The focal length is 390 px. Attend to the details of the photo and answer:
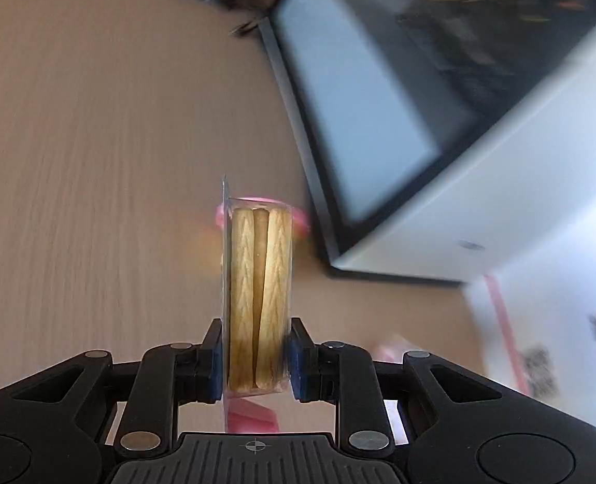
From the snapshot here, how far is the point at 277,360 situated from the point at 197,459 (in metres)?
0.07

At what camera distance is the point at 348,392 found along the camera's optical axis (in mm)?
79

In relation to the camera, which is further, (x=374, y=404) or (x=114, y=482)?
(x=374, y=404)

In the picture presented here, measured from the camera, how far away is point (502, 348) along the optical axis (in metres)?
0.34

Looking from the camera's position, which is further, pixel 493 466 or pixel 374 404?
pixel 374 404

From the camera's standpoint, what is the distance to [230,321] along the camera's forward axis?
0.12 metres

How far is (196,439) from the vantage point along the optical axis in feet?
0.20

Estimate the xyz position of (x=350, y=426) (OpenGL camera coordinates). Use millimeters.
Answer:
(11, -34, -66)

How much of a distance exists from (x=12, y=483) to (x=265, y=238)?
0.10 metres

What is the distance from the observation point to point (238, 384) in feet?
0.39

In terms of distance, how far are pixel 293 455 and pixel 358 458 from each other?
1.1 centimetres

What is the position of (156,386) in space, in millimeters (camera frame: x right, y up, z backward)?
(-30, -32, -76)

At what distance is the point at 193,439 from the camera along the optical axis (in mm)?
60

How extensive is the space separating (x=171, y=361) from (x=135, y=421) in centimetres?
2.6

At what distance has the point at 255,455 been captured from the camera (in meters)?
0.06

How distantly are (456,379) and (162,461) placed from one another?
2.67 inches

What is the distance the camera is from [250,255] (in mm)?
122

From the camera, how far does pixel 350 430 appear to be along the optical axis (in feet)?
0.21

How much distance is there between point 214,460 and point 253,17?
470 millimetres

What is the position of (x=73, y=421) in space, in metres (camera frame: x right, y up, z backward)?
(-0.041, -0.034, -0.058)
